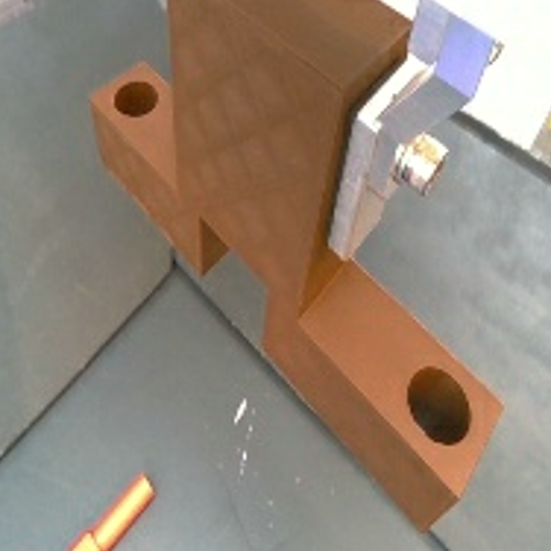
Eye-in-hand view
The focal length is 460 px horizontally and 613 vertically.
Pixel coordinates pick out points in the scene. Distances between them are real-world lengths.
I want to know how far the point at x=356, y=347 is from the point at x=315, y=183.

I'd say 5.7 cm.

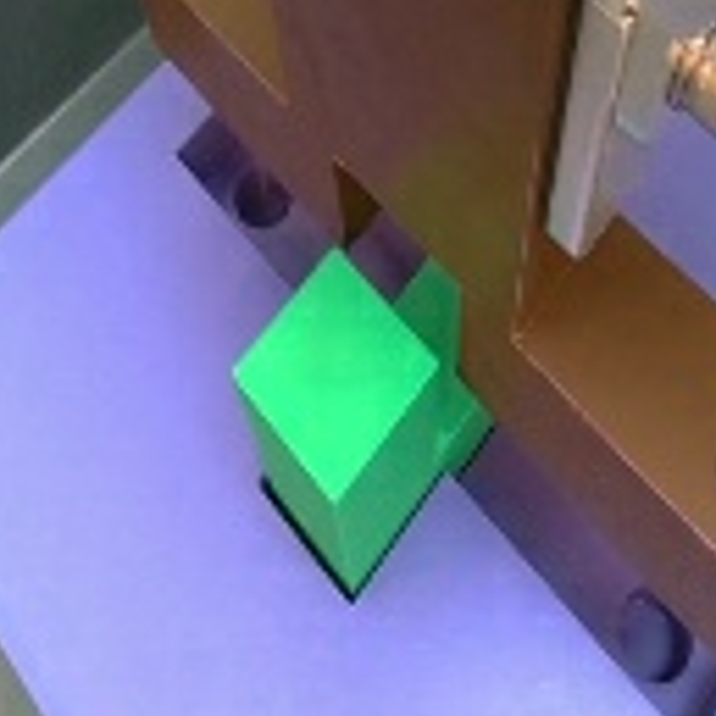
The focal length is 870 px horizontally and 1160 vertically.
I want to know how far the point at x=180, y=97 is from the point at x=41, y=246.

I'd say 5.3 cm.

